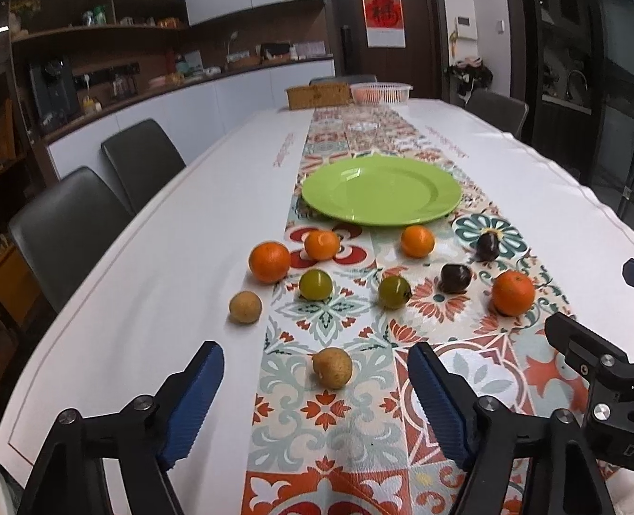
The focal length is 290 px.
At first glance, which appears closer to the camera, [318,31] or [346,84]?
[346,84]

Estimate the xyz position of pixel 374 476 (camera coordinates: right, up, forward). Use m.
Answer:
(0.034, -0.127, 0.131)

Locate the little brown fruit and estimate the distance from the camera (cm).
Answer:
(332, 367), 17.2 cm

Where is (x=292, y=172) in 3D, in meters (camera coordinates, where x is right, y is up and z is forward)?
(-0.044, 0.152, 0.502)

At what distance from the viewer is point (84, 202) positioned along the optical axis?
64.2 centimetres

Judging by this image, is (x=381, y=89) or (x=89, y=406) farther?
(x=381, y=89)

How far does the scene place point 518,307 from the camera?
19.3 cm

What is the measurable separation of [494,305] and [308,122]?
2.653 feet

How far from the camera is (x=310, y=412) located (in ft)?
0.560

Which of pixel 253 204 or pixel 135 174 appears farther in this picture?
pixel 135 174

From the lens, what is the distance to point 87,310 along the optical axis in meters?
0.273

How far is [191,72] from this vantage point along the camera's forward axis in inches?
73.80

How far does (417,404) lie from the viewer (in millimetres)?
165

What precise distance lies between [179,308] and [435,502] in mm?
269

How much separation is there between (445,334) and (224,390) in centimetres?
17.3

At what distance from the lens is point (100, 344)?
22.9 cm

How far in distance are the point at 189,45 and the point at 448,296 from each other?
2.660 metres

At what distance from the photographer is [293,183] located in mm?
460
